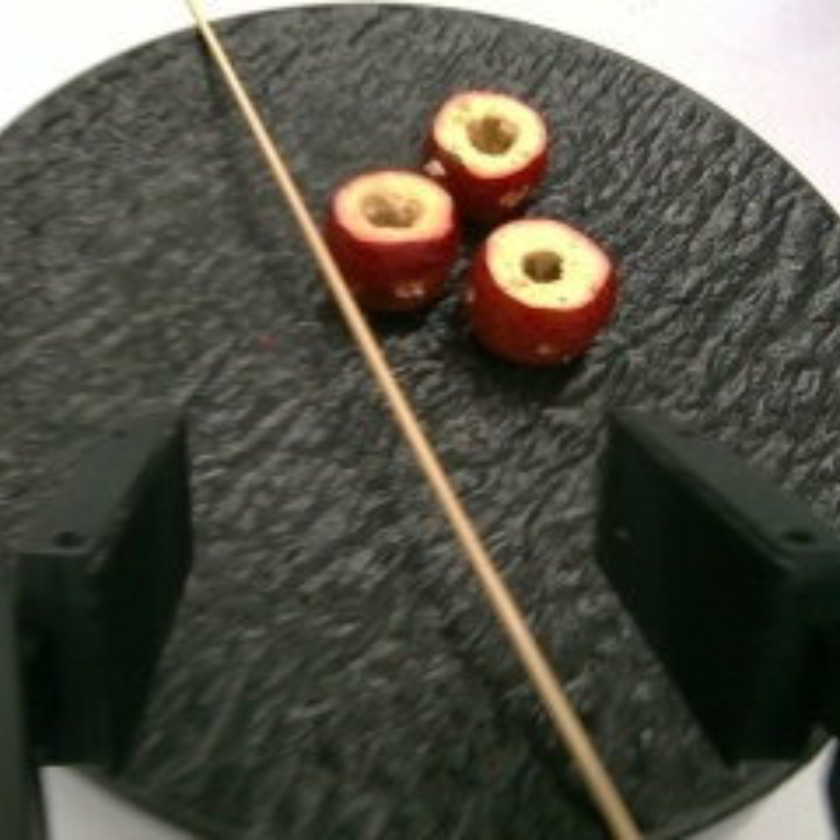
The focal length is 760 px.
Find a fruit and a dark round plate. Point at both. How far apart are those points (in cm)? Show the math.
Fruit: pixel (544, 274), depth: about 15.9 cm
Dark round plate: pixel (110, 295), depth: about 16.4 cm
Offset in the image plane: about 9.3 cm
Depth offset = 16.4 - 15.9 = 0.5 cm
Total distance = sqrt(offset in the image plane^2 + depth offset^2) = sqrt(9.3^2 + 0.5^2) = 9.3 cm
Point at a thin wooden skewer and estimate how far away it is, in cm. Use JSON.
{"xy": [547, 687], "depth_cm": 12.0}
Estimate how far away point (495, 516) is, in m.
0.145
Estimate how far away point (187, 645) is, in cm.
12.4
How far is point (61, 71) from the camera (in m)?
0.226
